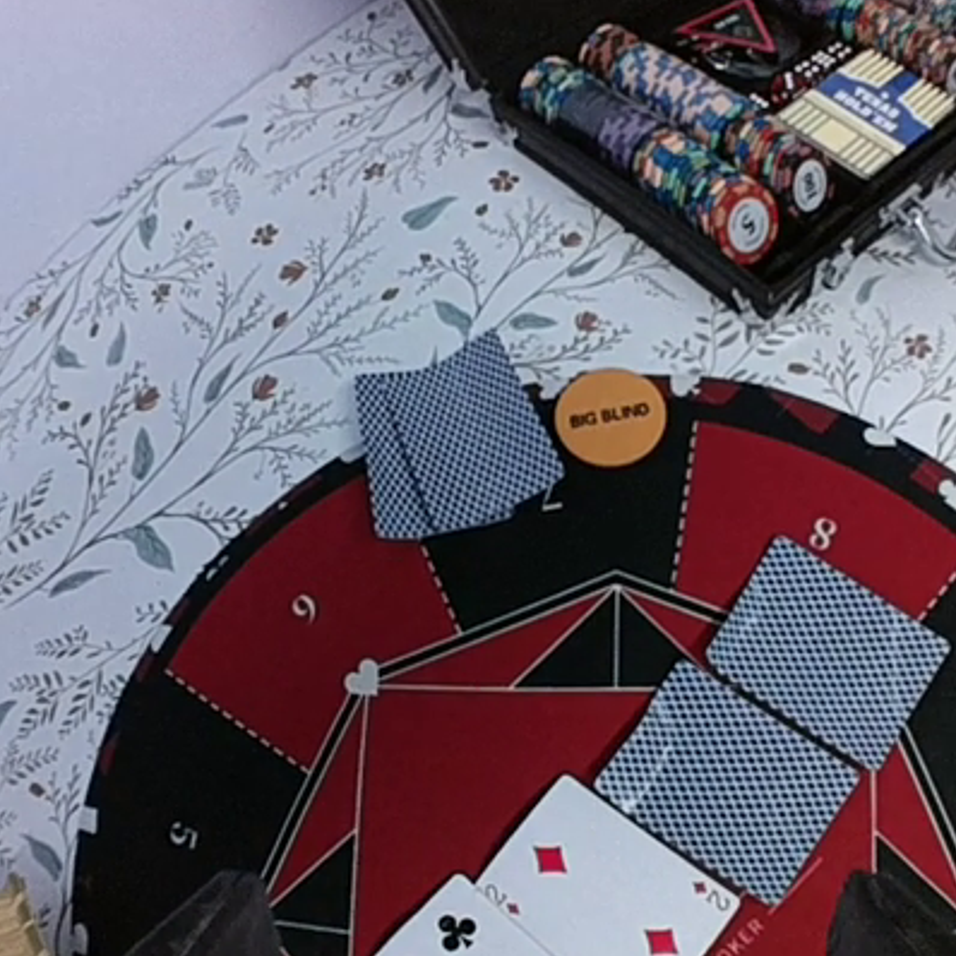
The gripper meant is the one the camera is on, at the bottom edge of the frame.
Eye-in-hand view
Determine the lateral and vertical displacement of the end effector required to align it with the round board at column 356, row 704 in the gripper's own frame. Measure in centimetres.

Left: 8.1 centimetres and down: 12.6 centimetres.

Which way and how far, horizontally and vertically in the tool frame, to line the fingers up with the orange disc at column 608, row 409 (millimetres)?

Right: 25 millimetres and down: 28 millimetres.

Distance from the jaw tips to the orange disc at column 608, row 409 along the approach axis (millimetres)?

279 millimetres.

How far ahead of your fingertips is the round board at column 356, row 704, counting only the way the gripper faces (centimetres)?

19.6 centimetres.

